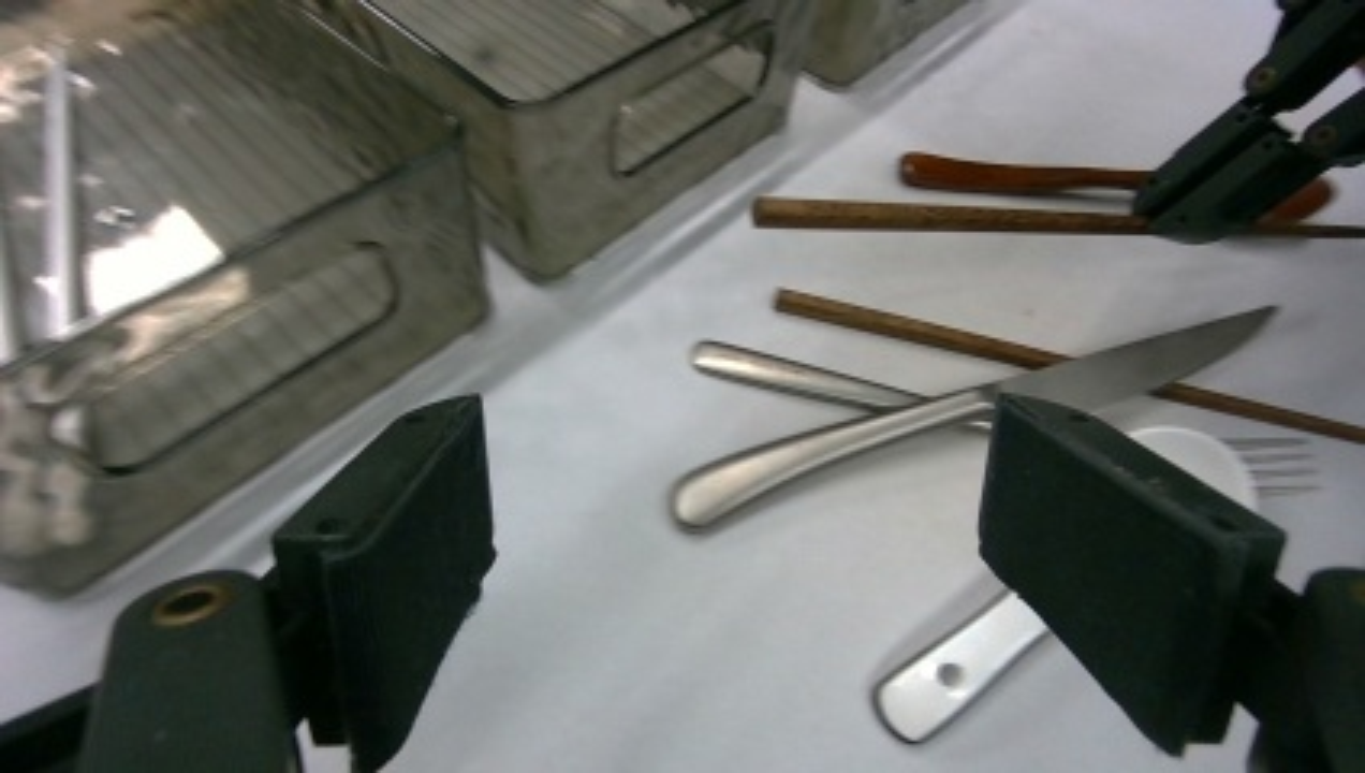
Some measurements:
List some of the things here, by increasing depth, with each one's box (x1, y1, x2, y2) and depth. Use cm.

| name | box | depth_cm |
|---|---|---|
| clear gray plastic bin | [303, 0, 811, 280] | 21.0 |
| silver table knife | [673, 306, 1275, 528] | 21.6 |
| clear gray plastic bin | [0, 0, 489, 593] | 25.8 |
| brown wooden chopstick | [750, 196, 1365, 238] | 28.3 |
| brown wooden spoon | [901, 151, 1333, 222] | 29.9 |

